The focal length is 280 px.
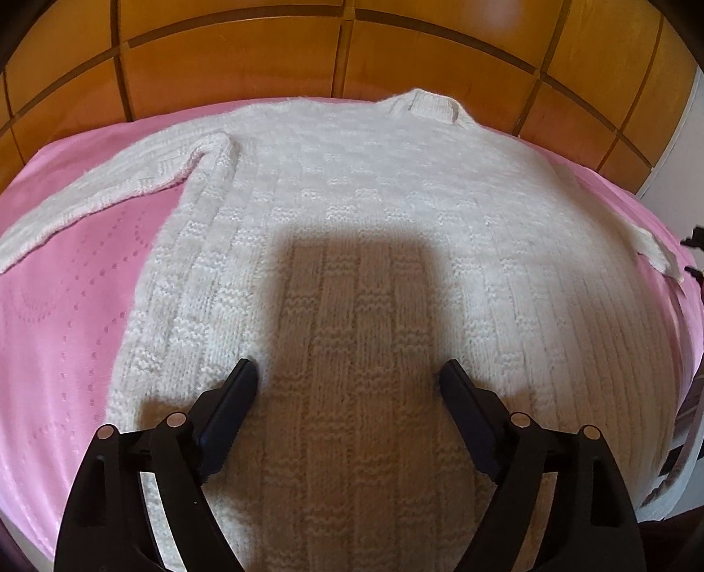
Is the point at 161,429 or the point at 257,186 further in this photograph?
the point at 257,186

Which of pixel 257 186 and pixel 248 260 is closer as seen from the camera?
pixel 248 260

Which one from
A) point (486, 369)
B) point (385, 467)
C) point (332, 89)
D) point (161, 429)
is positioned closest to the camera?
point (161, 429)

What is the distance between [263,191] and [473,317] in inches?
5.98

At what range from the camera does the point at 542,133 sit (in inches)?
17.13

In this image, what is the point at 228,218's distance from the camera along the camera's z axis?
153mm

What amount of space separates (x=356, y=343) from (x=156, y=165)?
222 mm

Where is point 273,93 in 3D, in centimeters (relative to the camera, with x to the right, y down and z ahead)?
(-12.2, -30.3, 34.5)

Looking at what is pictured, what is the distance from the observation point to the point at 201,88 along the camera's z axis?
30.0 centimetres

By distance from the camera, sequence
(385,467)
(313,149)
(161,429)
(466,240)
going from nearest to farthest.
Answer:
(161,429)
(385,467)
(466,240)
(313,149)

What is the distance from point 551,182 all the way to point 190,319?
38.0 cm

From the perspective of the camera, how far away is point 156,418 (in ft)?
0.277

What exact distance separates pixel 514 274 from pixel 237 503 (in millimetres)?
191

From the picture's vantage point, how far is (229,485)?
3.09 inches

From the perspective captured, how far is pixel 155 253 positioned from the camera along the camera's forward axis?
0.412 ft

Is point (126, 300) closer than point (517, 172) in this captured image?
Yes

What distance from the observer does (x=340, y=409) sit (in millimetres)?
104

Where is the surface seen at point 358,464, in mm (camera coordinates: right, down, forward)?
(2, 69, 91)

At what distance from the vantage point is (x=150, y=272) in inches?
4.68

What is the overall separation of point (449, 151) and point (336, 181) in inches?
5.54

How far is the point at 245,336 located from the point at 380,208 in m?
0.116

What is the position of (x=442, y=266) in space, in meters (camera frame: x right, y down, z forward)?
(0.052, -0.011, 0.152)

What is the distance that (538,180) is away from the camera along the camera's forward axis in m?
0.249
